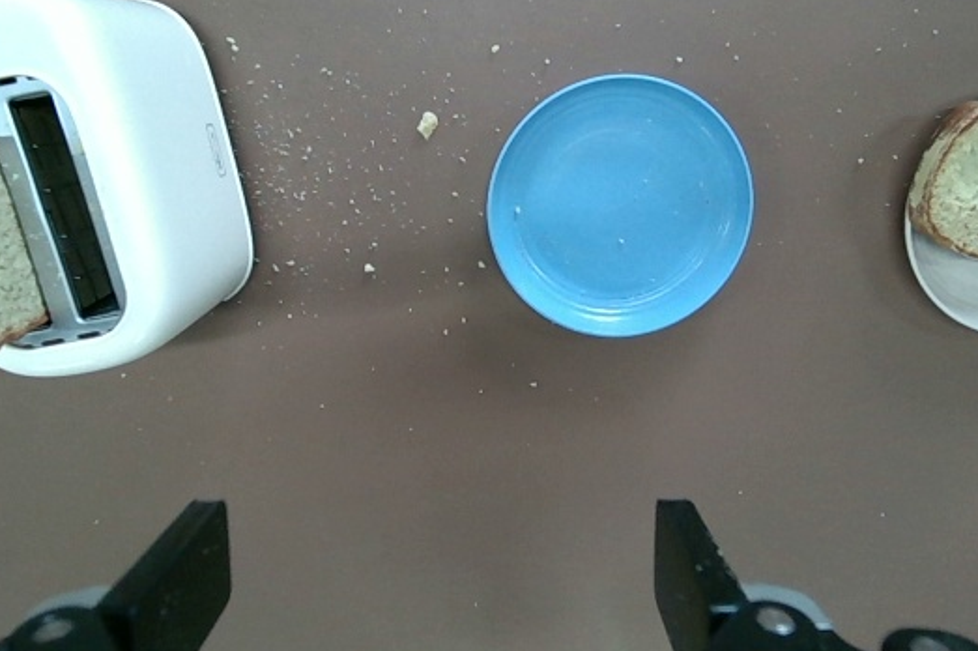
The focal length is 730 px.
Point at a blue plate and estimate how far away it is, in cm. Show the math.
Pixel: (619, 191)
Edge pixels: (525, 301), (715, 110)
Size in the image = sqrt((715 - 525)**2 + (301 - 110)**2) = 269 px
Physical size ~ 19.8 cm
Distance from the camera = focal length * physical size / size in the image = 730 * 19.8 / 269 = 53.7 cm
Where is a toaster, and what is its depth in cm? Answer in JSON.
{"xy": [86, 85], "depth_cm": 38.8}
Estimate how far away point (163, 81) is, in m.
0.450
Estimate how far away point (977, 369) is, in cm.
59.1
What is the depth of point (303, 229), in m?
0.567
